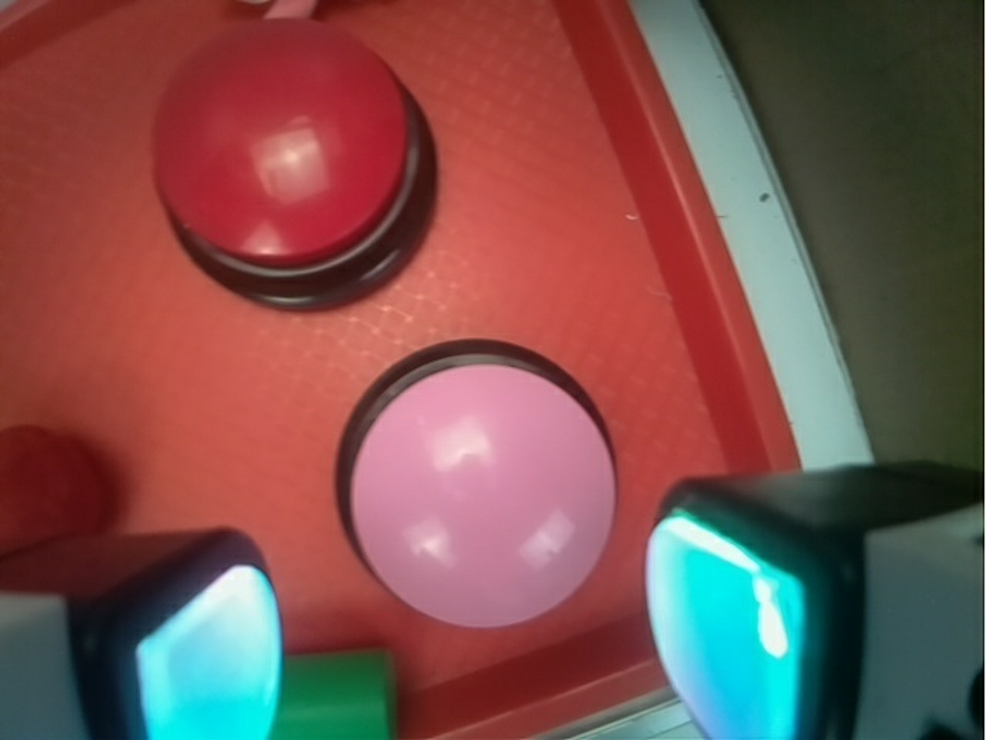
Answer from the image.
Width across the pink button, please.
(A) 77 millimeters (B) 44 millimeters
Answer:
(A)
